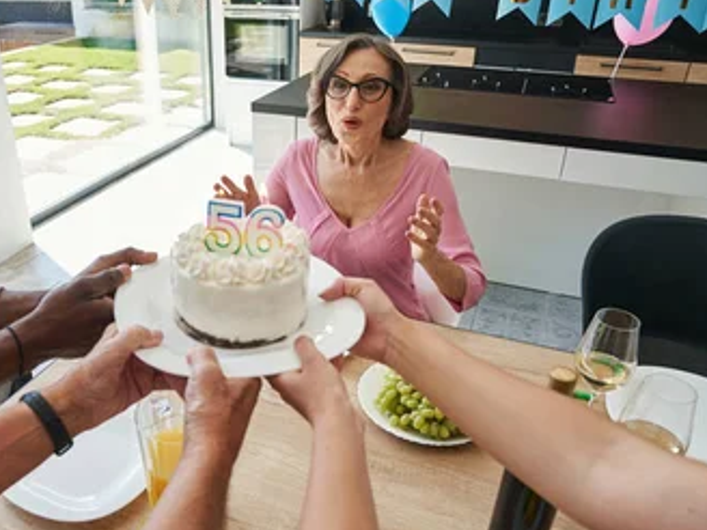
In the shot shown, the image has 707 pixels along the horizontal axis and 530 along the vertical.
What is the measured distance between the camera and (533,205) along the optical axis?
11.4 ft

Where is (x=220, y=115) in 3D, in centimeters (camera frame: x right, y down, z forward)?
(-138, -154, 649)

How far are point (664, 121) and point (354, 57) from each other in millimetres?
1614

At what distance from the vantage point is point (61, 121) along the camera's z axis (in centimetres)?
466

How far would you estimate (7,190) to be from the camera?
136 inches

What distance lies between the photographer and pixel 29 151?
4.28 meters

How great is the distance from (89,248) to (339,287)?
3082 millimetres

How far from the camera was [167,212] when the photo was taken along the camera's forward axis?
4480 millimetres

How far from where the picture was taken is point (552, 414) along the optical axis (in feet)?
2.91

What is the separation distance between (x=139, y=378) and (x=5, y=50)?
3230 mm

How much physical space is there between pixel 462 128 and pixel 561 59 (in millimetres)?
2262

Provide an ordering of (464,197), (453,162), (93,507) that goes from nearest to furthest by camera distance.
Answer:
(93,507)
(453,162)
(464,197)

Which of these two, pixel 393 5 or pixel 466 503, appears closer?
pixel 466 503

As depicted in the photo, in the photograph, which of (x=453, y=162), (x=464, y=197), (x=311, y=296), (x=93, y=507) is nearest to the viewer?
(x=93, y=507)

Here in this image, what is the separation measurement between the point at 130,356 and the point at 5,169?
9.82ft

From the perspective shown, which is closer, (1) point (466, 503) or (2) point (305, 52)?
(1) point (466, 503)

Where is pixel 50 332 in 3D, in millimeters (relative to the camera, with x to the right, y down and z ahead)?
(-595, 134, 1179)

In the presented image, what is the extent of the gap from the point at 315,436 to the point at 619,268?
141 centimetres

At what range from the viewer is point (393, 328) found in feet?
3.66

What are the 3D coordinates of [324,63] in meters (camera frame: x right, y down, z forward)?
(-0.10, -0.63, 2.03)

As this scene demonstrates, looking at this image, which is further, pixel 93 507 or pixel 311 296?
pixel 311 296

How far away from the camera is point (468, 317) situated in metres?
3.32

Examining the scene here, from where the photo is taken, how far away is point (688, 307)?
2.01 meters
